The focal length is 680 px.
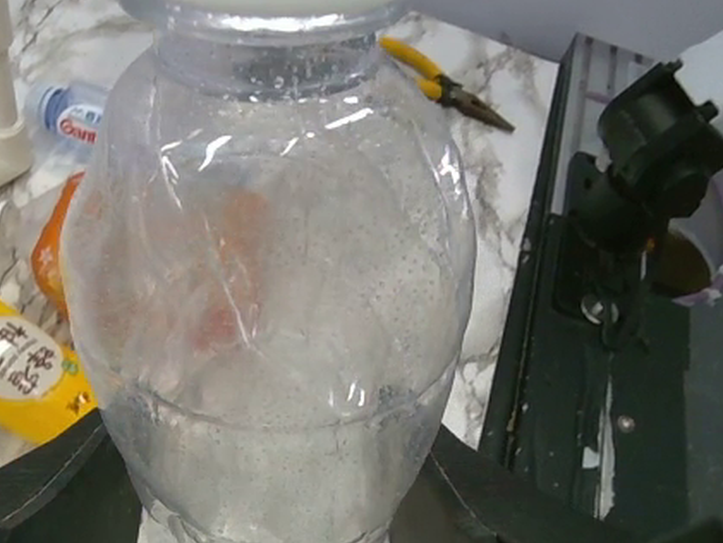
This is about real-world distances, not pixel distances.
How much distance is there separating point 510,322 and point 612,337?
8.0cm

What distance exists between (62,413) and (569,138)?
543 mm

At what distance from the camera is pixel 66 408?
0.344 meters

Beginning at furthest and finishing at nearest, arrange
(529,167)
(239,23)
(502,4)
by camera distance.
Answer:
(502,4)
(529,167)
(239,23)

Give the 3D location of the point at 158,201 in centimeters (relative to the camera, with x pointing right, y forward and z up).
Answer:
(-2.4, 7.9, 0.8)

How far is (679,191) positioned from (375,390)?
0.485 meters

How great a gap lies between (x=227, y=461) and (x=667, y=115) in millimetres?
485

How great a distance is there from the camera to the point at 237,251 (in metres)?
0.078

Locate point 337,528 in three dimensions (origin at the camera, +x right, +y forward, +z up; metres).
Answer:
(-0.003, 0.089, -0.035)

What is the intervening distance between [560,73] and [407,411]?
0.767 meters

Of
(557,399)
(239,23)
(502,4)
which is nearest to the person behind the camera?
(239,23)

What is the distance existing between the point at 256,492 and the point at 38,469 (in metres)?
0.034

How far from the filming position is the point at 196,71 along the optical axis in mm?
74

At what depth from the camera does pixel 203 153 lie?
7.7 centimetres

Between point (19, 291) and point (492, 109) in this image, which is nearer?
point (19, 291)

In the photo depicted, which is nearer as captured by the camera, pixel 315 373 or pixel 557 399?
pixel 315 373

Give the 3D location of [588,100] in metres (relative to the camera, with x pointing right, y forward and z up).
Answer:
(0.235, 0.739, 0.177)

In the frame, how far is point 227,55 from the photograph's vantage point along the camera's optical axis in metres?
0.072

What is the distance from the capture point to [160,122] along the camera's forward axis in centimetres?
7.8

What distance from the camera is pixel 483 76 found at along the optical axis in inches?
28.59

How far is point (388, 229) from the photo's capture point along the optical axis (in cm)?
8.4

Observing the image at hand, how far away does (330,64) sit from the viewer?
0.248 feet
